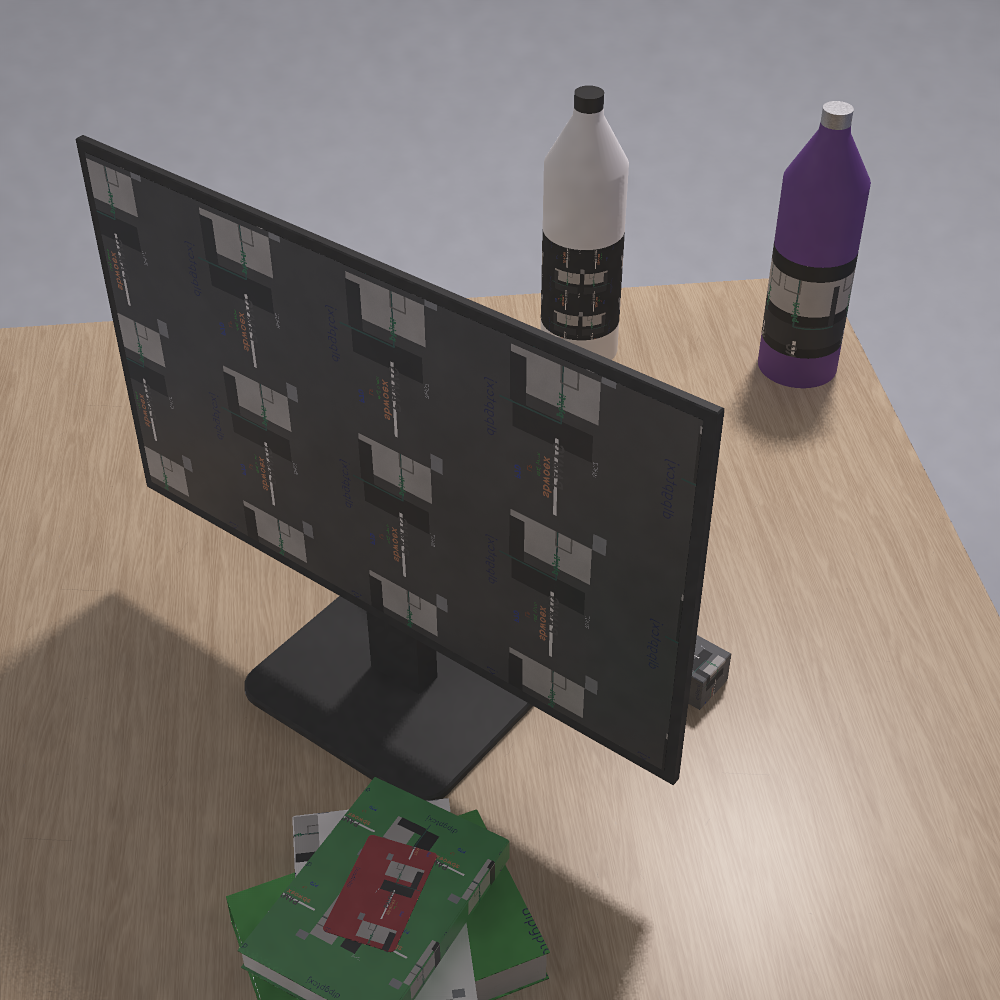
Question: Which is nearest the camera out of the monitor at <412, 484> and the point at <764, 333>?
Answer: The monitor at <412, 484>

Question: So how far is the point at <372, 27> from the card at <380, 893>?
Answer: Around 3.67 m

Question: Out of the bottle at <584, 229> and the card at <380, 893>, which one is the farther away?
Answer: The bottle

Question: Camera-to-point at <383, 791> range?
Answer: Around 1.14 m

